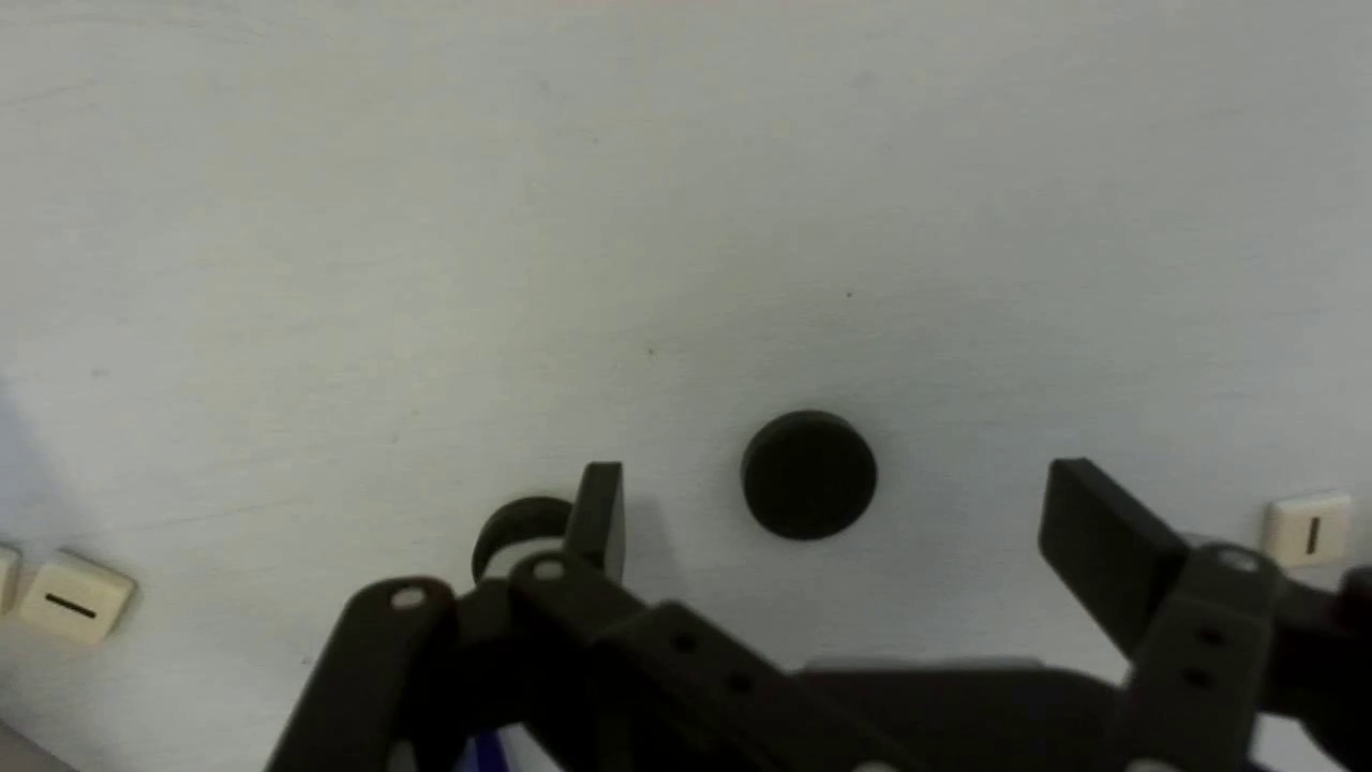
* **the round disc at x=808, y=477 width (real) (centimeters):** 3
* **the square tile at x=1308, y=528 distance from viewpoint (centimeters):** 20
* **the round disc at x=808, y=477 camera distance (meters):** 0.18
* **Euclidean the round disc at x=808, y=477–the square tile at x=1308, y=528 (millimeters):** 130
